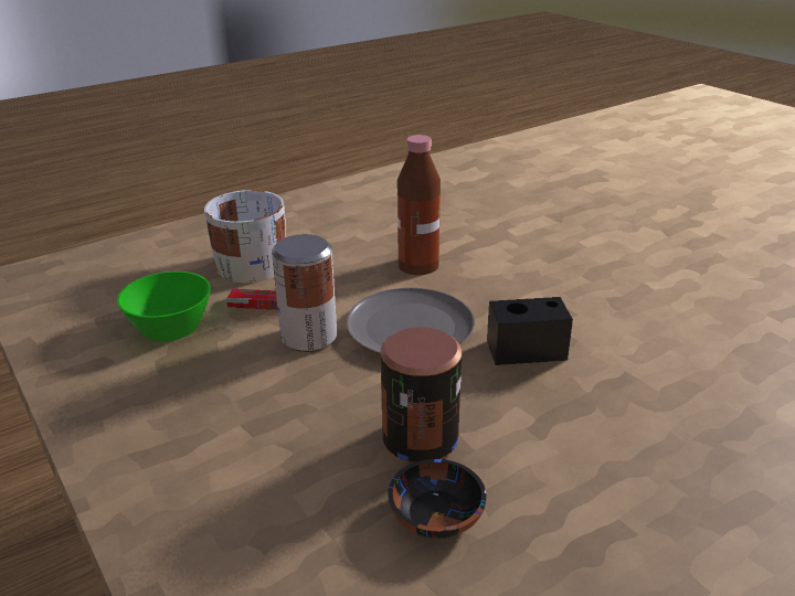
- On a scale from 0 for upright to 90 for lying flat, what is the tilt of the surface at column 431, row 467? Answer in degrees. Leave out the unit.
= 18
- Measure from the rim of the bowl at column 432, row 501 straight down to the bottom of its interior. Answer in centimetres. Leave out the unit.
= 2.1
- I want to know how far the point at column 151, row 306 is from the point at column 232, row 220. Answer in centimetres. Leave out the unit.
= 18.3
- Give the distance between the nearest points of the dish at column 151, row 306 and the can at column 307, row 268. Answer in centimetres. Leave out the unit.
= 8.7
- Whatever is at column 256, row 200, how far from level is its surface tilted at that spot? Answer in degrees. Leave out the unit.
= 90
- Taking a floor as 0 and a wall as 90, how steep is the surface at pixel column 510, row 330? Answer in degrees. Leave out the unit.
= 90
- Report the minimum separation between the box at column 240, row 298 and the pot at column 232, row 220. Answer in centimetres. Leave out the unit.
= 3.6
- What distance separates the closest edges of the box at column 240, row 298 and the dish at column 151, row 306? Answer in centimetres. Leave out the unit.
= 3.0
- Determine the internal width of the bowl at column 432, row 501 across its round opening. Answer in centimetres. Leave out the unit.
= 7.6
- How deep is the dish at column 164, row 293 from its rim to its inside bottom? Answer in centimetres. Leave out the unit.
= 3.8
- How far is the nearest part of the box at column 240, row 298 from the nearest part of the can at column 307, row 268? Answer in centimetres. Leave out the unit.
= 3.6
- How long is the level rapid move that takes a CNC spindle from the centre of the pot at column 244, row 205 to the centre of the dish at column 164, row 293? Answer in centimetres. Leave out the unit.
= 16.6
